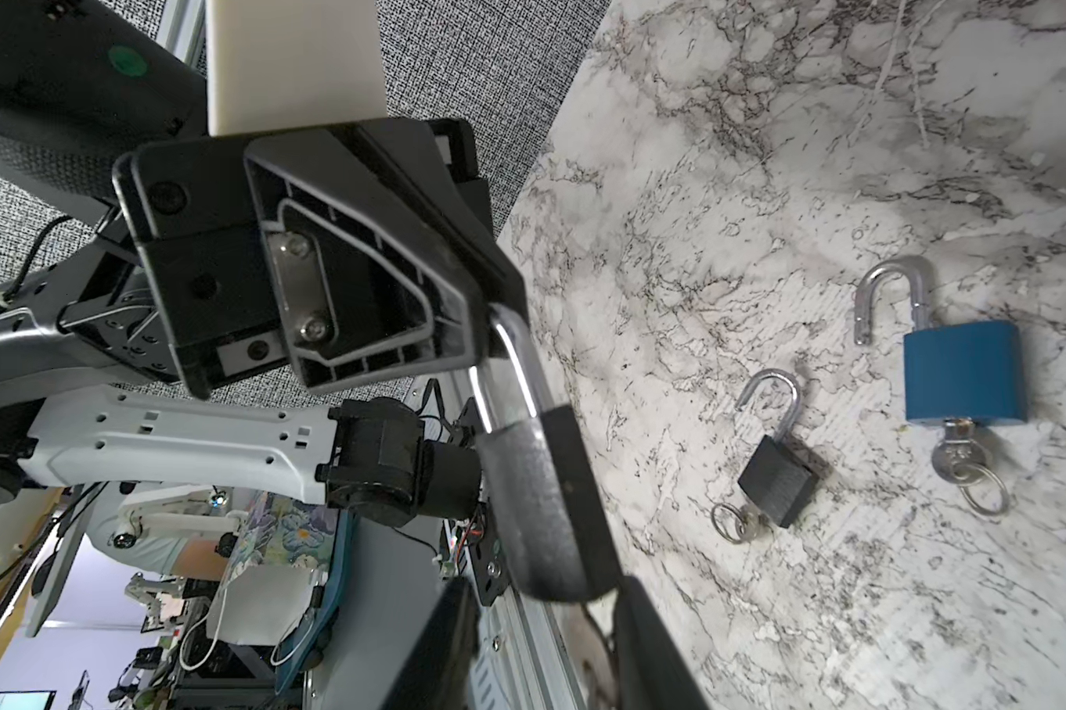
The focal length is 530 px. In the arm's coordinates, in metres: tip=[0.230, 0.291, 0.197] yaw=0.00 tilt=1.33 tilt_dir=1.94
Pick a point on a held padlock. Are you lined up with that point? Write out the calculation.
Held padlock: pixel (531, 506)
Spot straight below the gripper: (984, 665)
Error right in the picture ~ 0.015 m, after correcting for the viewing angle (in raw pixels, the point is left of the landing spot)
Error up in the picture ~ 0.011 m
Picture right, in the arm's axes = (cos(yaw), sin(yaw)) = (cos(0.00), sin(0.00)) = (1.000, 0.000)
Picture up, in the arm's axes = (-sin(yaw), cos(yaw)) = (0.000, 1.000)
Move = error right * picture right + error up * picture up = 0.015 * (1.000, 0.000) + 0.011 * (0.000, 1.000) = (0.015, 0.011) m
Goal = tip + move = (0.230, 0.291) + (0.015, 0.011) = (0.245, 0.302) m
Length of the move = sqrt(0.015**2 + 0.011**2) = 0.019 m
Lined up (within 0.02 m)? 0.019 < 0.02, so yes
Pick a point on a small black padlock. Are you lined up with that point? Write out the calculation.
Small black padlock: pixel (776, 478)
Spot straight below the gripper: (984, 665)
Error right in the picture ~ -0.050 m
Error up in the picture ~ 0.074 m
Picture right, in the arm's axes = (cos(yaw), sin(yaw)) = (cos(0.00), sin(0.00)) = (1.000, 0.000)
Picture up, in the arm's axes = (-sin(yaw), cos(yaw)) = (0.000, 1.000)
Move = error right * picture right + error up * picture up = -0.050 * (1.000, 0.000) + 0.074 * (0.000, 1.000) = (-0.050, 0.074) m
Goal = tip + move = (0.230, 0.291) + (-0.050, 0.074) = (0.180, 0.365) m
Length of the move = sqrt((-0.050)**2 + 0.074**2) = 0.089 m
Lined up (within 0.02 m)? 0.089 >= 0.02, so no
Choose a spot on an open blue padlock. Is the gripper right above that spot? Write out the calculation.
Open blue padlock: pixel (964, 373)
Spot straight below the gripper: (984, 665)
Error right in the picture ~ 0.039 m, after correcting for the viewing angle (in raw pixels, the point is left of the landing spot)
Error up in the picture ~ 0.084 m
Picture right, in the arm's axes = (cos(yaw), sin(yaw)) = (cos(0.00), sin(0.00)) = (1.000, 0.000)
Picture up, in the arm's axes = (-sin(yaw), cos(yaw)) = (0.000, 1.000)
Move = error right * picture right + error up * picture up = 0.039 * (1.000, 0.000) + 0.084 * (0.000, 1.000) = (0.039, 0.084) m
Goal = tip + move = (0.230, 0.291) + (0.039, 0.084) = (0.269, 0.375) m
Length of the move = sqrt(0.039**2 + 0.084**2) = 0.093 m
Lined up (within 0.02 m)? 0.093 >= 0.02, so no
